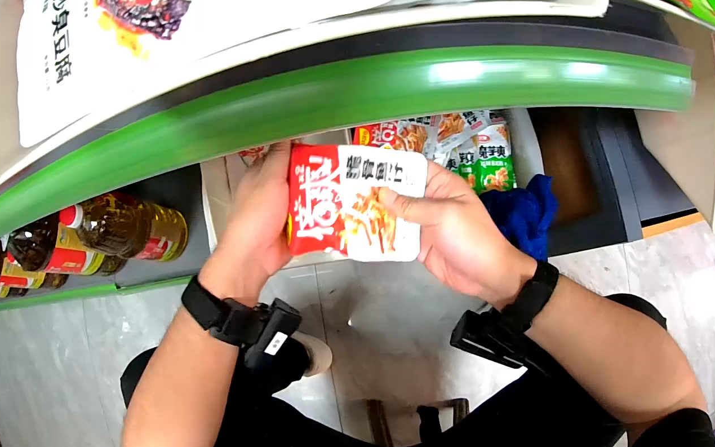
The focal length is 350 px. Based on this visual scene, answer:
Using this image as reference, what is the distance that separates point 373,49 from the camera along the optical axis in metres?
0.166

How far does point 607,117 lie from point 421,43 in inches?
13.42

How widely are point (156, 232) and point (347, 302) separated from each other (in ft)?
1.406

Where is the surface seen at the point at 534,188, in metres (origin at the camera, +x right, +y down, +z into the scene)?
(0.247, -0.051, 0.438)

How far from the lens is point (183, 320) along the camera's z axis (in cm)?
24.7

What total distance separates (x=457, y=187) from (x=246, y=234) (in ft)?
0.564

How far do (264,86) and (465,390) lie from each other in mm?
740

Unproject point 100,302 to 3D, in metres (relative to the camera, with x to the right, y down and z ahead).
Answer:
(-0.760, 0.222, 0.797)

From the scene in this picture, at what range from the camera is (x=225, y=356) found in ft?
0.858

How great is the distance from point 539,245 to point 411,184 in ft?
0.849

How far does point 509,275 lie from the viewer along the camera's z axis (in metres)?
0.240

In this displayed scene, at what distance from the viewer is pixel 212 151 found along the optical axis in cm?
19.8

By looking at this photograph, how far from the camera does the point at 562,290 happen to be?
23.1 centimetres

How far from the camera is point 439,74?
6.97 inches

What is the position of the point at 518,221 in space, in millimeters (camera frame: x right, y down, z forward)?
(214, -5, 428)

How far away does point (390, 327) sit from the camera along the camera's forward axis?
2.400ft

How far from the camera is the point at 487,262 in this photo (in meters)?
0.241
